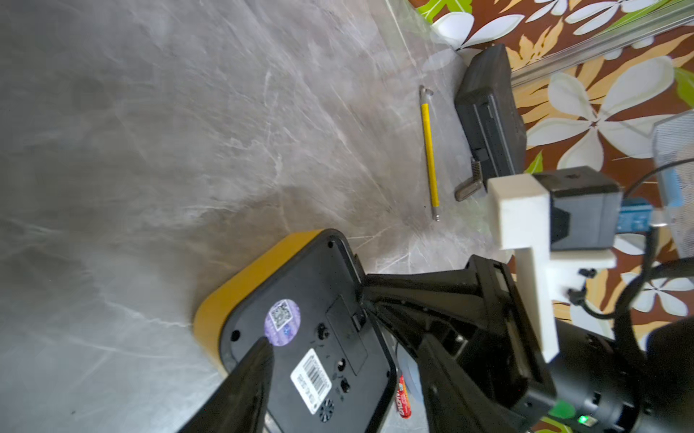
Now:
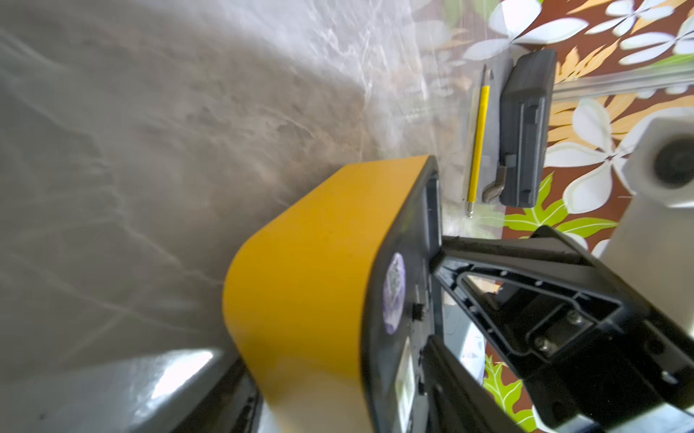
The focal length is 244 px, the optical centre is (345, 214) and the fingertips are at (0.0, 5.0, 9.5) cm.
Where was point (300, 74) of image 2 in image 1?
[212, 176]
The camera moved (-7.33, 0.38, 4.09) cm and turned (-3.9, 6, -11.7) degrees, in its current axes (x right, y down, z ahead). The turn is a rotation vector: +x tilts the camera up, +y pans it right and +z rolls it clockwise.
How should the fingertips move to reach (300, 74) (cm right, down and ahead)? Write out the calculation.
Same point in image 1: (212, 176)
Lens distortion: small
Corrected for the turn = (212, 176) rotated by (3.9, -6, 11.7) degrees = (188, 125)
Disparity in x = 188 - 300 = -112 px
Pixels from centre = 188 - 345 = -157 px
Depth = (focal length × move right - pixels from centre × move ahead) / disparity = (244 × (-7.33) - (-157) × 4.09) / (-112) = (-1788.52 - (-642.13)) / (-112) = -1146.39 / (-112) = 10.2 cm
Right of the camera ≈ -1.9 cm
Down from the camera ≈ -5.4 cm
From the fingertips = (right, down, depth) - fingertips = (-1.9, -5.4, 10.2) - (0.0, 5.0, 9.5) = (-1.9, -10.4, 0.7) cm
Between the fingers? no
